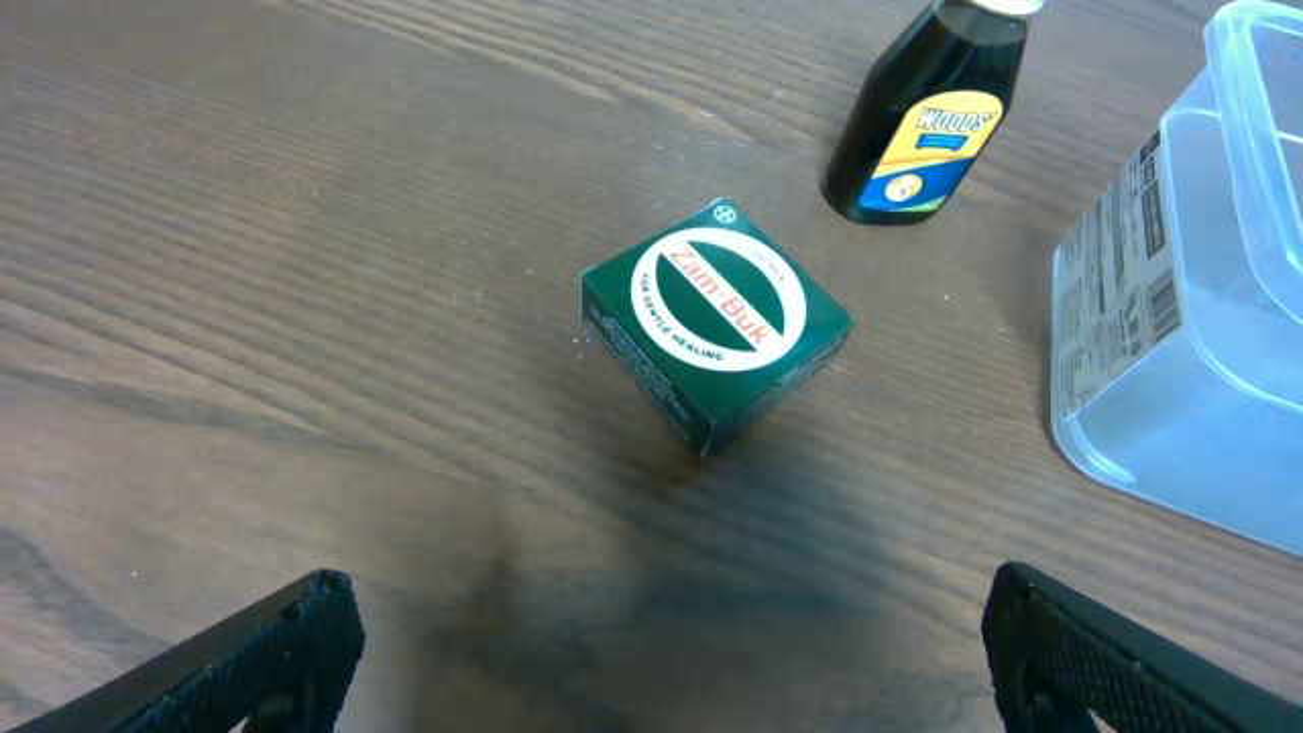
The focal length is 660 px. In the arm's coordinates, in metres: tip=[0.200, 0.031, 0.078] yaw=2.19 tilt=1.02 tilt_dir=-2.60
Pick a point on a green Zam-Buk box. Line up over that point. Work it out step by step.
Green Zam-Buk box: at (711, 324)
Spot straight below the gripper: (603, 681)
Error right in the image ≈ 0.026 m
Error up in the image ≈ 0.098 m
Image right, in the arm's axes = (cos(yaw), sin(yaw)) = (cos(2.19), sin(2.19)) = (-0.580, 0.814)
Image up, in the arm's axes = (-sin(yaw), cos(yaw)) = (-0.814, -0.580)
Move = error right × image right + error up × image up = 0.026 × (-0.580, 0.814) + 0.098 × (-0.814, -0.580) = (-0.095, -0.036) m
New position = tip + move = (0.200, 0.031) + (-0.095, -0.036) = (0.105, -0.005) m
Distance to move = √((-0.095)² + (-0.036)²) = 0.102 m
Already lined up (within 0.02 m)? 0.102 ≥ 0.02, so no
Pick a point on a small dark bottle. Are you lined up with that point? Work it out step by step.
Small dark bottle: at (927, 123)
Spot straight below the gripper: (603, 681)
Error right in the image ≈ 0.099 m
Error up in the image ≈ 0.173 m
Image right, in the arm's axes = (cos(yaw), sin(yaw)) = (cos(2.19), sin(2.19)) = (-0.580, 0.814)
Image up, in the arm's axes = (-sin(yaw), cos(yaw)) = (-0.814, -0.580)
Move = error right × image right + error up × image up = 0.099 × (-0.580, 0.814) + 0.173 × (-0.814, -0.580) = (-0.198, -0.020) m
New position = tip + move = (0.200, 0.031) + (-0.198, -0.020) = (0.002, 0.011) m
Distance to move = √((-0.198)² + (-0.020)²) = 0.199 m
Lined up (within 0.02 m)? 0.199 ≥ 0.02, so no
